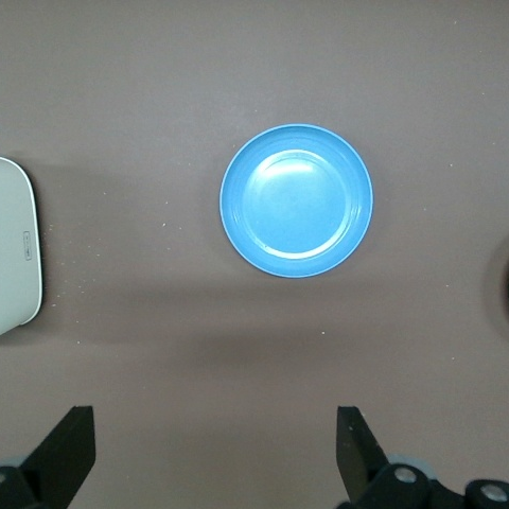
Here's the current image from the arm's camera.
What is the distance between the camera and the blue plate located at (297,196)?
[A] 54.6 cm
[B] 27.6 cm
[A]
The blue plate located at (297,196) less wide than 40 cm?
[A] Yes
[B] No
[A]
